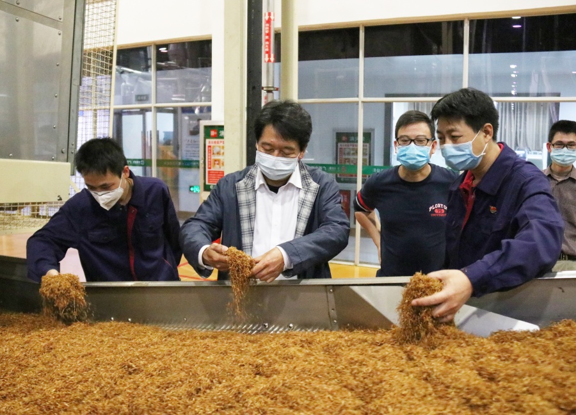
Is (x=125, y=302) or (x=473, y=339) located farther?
(x=125, y=302)

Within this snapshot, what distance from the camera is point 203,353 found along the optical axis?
1.62 meters

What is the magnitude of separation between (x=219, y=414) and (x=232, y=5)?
436 cm

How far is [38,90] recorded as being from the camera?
7.77 feet

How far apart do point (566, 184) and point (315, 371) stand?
2988mm

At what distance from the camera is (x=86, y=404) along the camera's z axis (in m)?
1.36

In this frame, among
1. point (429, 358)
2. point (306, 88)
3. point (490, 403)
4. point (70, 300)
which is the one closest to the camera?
point (490, 403)

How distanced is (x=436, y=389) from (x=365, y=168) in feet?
20.7

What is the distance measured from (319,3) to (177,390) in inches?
265

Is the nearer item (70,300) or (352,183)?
(70,300)

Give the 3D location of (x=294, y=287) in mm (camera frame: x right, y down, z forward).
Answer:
(28, 328, 1856)

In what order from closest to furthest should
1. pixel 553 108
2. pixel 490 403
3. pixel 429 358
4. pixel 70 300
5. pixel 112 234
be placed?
1. pixel 490 403
2. pixel 429 358
3. pixel 70 300
4. pixel 112 234
5. pixel 553 108

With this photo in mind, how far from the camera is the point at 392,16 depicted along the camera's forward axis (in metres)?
6.57

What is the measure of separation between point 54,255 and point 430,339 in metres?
1.87

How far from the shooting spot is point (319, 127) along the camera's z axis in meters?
7.75

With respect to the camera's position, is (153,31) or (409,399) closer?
(409,399)

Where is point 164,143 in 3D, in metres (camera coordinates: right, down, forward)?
(-2.54, -1.30, 9.25)

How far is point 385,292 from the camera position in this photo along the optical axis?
1729 mm

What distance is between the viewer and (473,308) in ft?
5.33

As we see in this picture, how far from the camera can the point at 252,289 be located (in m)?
1.89

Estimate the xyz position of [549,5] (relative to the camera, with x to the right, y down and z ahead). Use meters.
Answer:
(3.44, -2.65, 5.93)

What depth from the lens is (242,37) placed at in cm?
471

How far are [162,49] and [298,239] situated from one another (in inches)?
302
